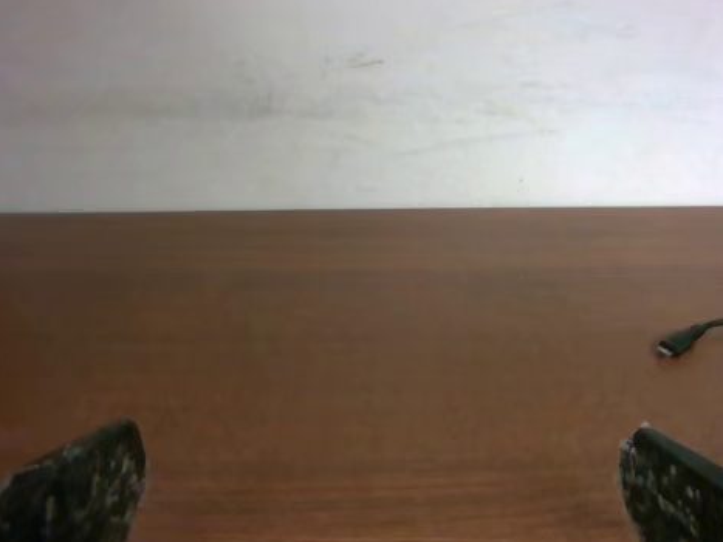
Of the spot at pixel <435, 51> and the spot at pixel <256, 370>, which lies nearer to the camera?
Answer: The spot at pixel <256, 370>.
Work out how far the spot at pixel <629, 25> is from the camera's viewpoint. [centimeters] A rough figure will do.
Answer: 50 centimetres.
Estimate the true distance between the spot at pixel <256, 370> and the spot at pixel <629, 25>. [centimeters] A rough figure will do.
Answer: 50 centimetres.
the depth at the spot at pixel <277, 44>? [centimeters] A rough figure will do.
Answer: 54 centimetres.
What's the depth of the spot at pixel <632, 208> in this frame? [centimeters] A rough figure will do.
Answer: 60 centimetres.
